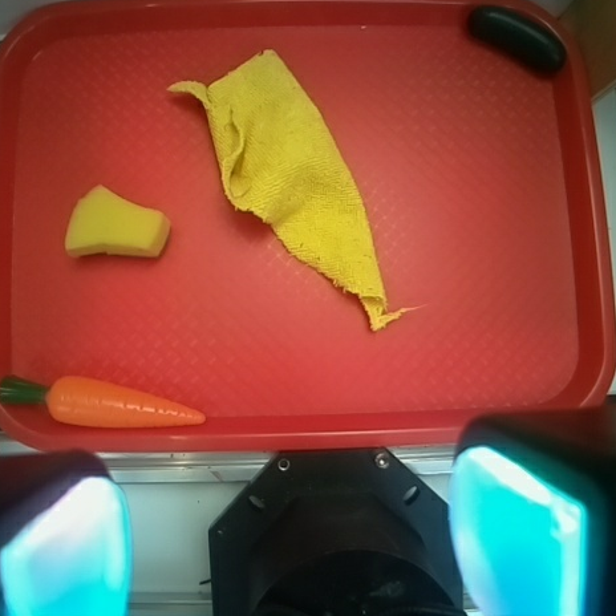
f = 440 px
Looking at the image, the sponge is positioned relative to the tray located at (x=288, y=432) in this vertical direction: up.
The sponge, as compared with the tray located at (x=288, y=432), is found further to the left in the image.
